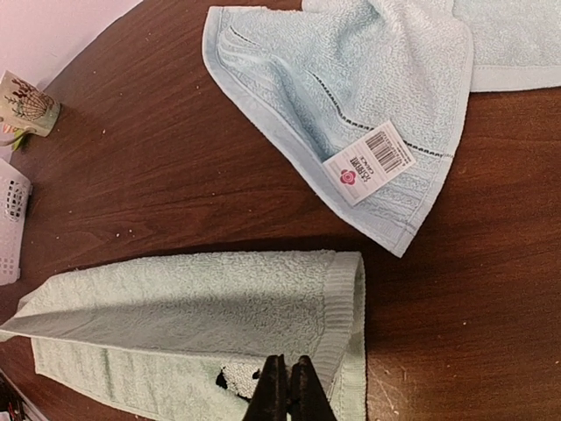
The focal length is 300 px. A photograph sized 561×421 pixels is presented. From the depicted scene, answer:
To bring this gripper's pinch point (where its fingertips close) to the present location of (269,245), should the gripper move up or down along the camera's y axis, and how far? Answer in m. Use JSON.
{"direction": "up", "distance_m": 0.031}

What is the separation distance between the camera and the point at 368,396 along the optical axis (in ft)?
0.465

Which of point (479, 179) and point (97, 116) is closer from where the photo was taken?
point (479, 179)

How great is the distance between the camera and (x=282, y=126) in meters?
0.171

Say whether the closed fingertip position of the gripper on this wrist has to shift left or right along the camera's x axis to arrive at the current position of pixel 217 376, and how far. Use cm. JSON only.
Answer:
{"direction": "left", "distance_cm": 4.7}

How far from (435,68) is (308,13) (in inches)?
3.61

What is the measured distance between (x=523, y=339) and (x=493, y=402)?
1.52 inches

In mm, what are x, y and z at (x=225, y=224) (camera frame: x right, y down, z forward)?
(-42, 11, 207)

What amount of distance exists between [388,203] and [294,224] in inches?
2.39

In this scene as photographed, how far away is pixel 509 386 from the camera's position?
110 millimetres

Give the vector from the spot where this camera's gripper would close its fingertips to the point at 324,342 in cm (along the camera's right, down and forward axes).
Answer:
(1.9, 1.3, 4.8)

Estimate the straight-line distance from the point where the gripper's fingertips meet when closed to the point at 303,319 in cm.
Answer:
6.4

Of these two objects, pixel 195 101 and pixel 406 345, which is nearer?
pixel 406 345

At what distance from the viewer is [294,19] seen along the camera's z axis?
168mm

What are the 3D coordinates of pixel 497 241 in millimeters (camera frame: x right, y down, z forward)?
(116, 18, 133)

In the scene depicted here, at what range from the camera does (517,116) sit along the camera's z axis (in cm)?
13.9

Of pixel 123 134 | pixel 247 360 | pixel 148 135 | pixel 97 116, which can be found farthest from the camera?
pixel 97 116

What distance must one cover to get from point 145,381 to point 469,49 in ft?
1.133

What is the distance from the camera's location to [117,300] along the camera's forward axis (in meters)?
0.234

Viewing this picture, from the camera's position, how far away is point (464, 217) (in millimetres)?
144

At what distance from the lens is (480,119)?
0.149 meters

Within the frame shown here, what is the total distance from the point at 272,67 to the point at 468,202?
0.514 ft

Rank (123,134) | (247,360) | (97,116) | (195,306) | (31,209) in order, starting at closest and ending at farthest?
(247,360), (195,306), (123,134), (97,116), (31,209)

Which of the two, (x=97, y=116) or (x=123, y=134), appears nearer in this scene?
(x=123, y=134)

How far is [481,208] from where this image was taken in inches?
5.53

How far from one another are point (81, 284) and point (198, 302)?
17.2 centimetres

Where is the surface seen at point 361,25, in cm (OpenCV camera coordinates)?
(4.8, -11.4, 15.7)
